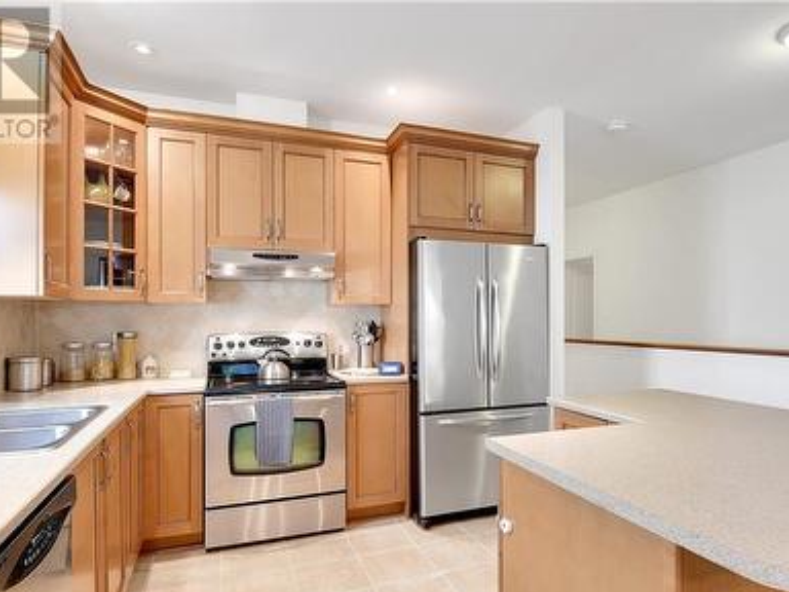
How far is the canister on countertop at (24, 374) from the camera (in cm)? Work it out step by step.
Edge pixels: (5, 374), (43, 374)
Physical size ≈ 18.4 cm
Size in pixels = 43 − 5 = 38 px
Focal length ≈ 530 px
Depth = focal length × physical size / size in pixels = 530 × 18.4 / 38 = 256.6 cm
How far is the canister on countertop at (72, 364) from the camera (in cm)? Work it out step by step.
Edge pixels: (72, 340), (72, 382)
Physical size ≈ 23.5 cm
Size in pixels = 382 − 340 = 42 px
Depth = focal length × physical size / size in pixels = 530 × 23.5 / 42 = 296.5 cm
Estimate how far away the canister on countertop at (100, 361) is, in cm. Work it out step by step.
Edge pixels: (103, 341), (102, 381)
Physical size ≈ 22.8 cm
Size in pixels = √((103 − 102)² + (381 − 341)²) = 40 px
Depth = focal length × physical size / size in pixels = 530 × 22.8 / 40 = 302.1 cm
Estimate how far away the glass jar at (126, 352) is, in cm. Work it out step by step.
Edge pixels: (126, 330), (126, 380)
Physical size ≈ 28.6 cm
Size in pixels = 380 − 330 = 50 px
Depth = focal length × physical size / size in pixels = 530 × 28.6 / 50 = 303.2 cm
